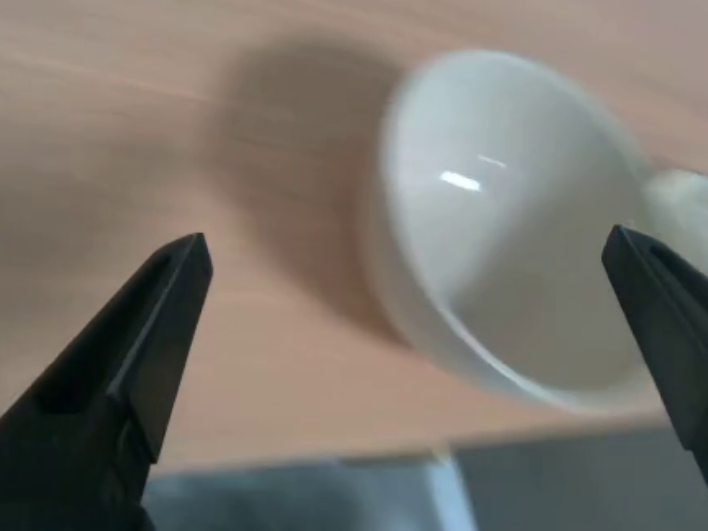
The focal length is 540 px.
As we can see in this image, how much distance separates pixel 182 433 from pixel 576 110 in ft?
0.619

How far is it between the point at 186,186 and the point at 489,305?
13.5 centimetres

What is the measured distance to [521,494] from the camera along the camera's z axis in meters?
0.794

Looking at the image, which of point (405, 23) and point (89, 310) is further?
point (405, 23)

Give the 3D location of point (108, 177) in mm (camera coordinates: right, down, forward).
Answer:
(-81, -29, 180)

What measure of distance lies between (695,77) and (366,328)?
0.433 metres

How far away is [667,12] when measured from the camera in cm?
48.8

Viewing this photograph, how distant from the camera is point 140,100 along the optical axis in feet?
0.641

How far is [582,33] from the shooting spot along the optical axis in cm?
38.5

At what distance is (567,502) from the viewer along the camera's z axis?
72.1 cm

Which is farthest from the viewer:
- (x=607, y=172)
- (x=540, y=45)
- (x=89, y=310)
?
(x=540, y=45)

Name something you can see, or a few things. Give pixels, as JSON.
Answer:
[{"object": "deep white bowl", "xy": [505, 231]}]

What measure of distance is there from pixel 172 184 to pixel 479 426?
0.150 metres

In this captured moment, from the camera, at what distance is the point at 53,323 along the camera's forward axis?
0.514 ft

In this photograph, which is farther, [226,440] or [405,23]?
[405,23]

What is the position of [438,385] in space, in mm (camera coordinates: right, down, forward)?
(34, 48, 212)

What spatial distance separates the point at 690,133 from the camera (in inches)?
16.21

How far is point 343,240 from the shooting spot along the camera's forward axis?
0.216 m
